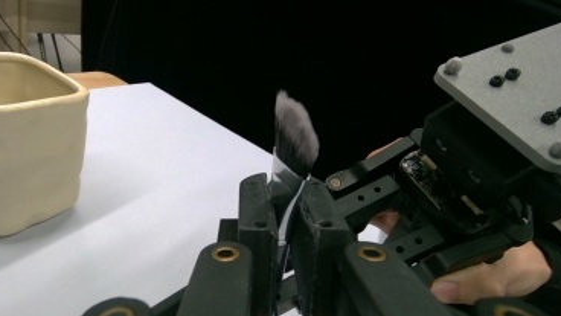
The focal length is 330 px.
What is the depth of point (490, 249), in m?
0.14
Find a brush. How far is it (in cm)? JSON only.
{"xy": [287, 173], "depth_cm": 8.4}
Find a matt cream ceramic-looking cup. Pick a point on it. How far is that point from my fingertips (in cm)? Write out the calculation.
Where the fingertips would meet: pixel (273, 205), depth ≈ 11.4 cm
Matt cream ceramic-looking cup: pixel (22, 183), depth ≈ 22.1 cm
Forward = object depth - fingertip depth = 22.1 - 11.4 = 10.7 cm
Right of the fingertips ≈ -16.0 cm
Down from the fingertips ≈ -0.7 cm
Distance = √(forward² + right² + down²) = √(10.7² + (-16.0)² + (-0.7)²) = 19.3 cm
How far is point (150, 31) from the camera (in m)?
1.12
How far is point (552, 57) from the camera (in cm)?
13.1
